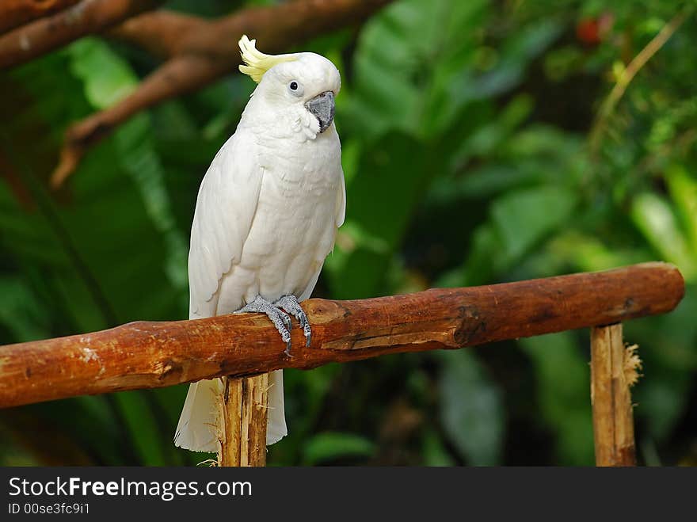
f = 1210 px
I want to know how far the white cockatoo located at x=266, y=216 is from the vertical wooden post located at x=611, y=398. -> 0.42 m
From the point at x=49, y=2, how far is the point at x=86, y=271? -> 0.40 m
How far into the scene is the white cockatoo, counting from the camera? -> 1.08 m
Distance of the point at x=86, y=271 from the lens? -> 1.46 m
